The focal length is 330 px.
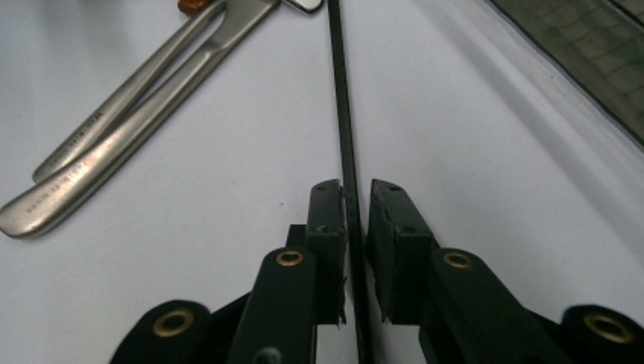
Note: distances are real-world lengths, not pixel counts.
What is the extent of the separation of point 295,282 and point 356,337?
2.07 inches

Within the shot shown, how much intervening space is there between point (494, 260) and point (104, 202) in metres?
0.15

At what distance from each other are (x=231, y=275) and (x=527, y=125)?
127mm

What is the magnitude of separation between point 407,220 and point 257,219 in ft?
0.22

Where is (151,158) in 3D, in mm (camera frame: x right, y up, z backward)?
(-72, 10, -139)

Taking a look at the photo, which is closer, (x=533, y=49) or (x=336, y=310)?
(x=336, y=310)

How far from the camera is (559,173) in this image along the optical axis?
0.398ft

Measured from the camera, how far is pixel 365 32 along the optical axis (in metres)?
0.16

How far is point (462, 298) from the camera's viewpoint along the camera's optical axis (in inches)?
2.21

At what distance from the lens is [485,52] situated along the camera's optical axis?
147 millimetres

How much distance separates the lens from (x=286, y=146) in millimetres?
136

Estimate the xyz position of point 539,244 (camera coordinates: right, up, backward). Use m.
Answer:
(0.074, -0.021, -0.111)

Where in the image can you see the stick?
[344,114]

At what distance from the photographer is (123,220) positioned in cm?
12.8

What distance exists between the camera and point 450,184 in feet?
0.40

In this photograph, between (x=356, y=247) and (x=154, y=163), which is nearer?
(x=356, y=247)

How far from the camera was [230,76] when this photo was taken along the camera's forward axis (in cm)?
15.4

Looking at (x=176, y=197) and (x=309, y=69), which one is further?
(x=309, y=69)
